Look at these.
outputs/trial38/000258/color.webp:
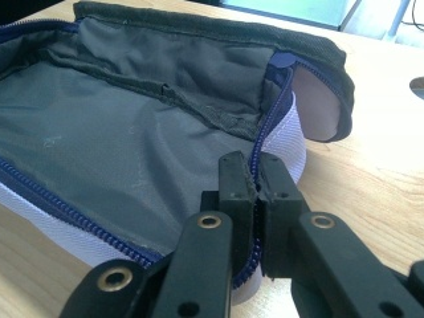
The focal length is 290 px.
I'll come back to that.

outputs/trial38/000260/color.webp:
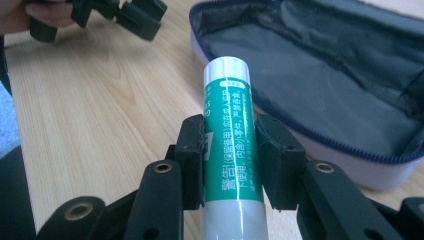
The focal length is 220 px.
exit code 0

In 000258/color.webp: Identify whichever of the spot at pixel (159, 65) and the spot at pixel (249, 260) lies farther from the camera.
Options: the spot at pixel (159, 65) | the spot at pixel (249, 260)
the spot at pixel (159, 65)
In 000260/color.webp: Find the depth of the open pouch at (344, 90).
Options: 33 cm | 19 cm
19 cm
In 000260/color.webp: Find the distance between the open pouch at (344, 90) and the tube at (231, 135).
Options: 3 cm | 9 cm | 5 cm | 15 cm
15 cm
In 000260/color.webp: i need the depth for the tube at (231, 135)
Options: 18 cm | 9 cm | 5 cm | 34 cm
9 cm
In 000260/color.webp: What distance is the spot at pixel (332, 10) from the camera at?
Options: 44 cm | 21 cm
21 cm
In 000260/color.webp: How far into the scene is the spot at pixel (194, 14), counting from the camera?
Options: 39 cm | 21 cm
21 cm
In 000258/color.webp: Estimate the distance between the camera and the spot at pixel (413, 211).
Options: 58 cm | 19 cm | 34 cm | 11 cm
19 cm
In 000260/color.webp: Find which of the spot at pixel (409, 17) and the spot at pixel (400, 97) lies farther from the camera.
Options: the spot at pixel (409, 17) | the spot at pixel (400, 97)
the spot at pixel (409, 17)
